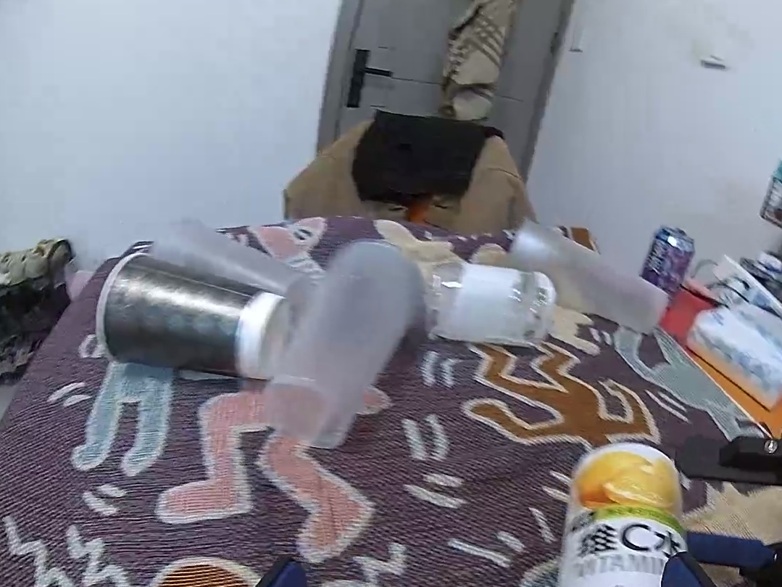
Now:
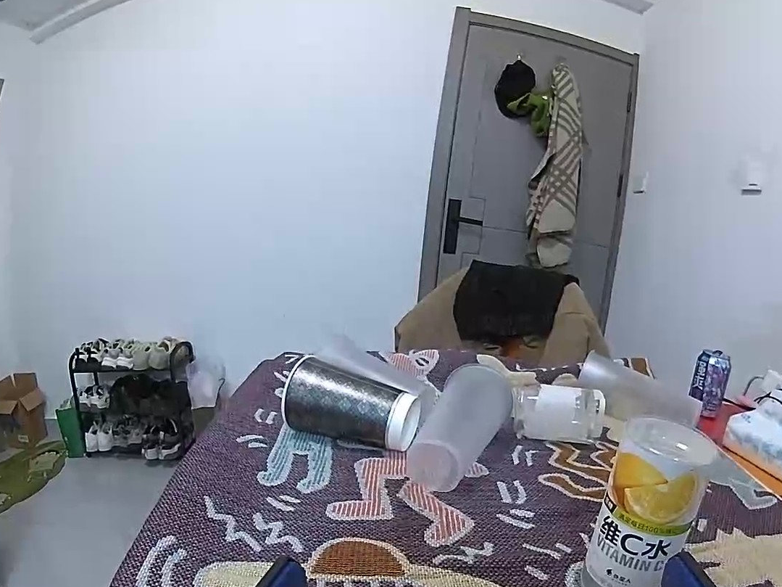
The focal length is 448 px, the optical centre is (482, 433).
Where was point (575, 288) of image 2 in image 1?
[498, 142]
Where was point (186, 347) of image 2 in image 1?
[64, 245]
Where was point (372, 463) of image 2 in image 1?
[223, 404]
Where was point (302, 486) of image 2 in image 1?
[128, 463]
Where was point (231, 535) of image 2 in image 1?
[42, 579]
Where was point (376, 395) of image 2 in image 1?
[220, 301]
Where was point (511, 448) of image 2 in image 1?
[421, 356]
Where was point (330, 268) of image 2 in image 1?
[217, 133]
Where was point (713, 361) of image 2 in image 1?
[674, 242]
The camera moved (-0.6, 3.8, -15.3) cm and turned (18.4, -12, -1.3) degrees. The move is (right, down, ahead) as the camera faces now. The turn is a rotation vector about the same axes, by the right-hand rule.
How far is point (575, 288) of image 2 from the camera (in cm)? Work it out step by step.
Same point in image 1: (498, 142)
Lens distortion: too large to triangulate
Depth by eye ≈ 114.0 cm
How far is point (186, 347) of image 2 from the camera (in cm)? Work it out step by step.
Same point in image 1: (64, 245)
Lens distortion: too large to triangulate
Depth by eye ≈ 159.6 cm
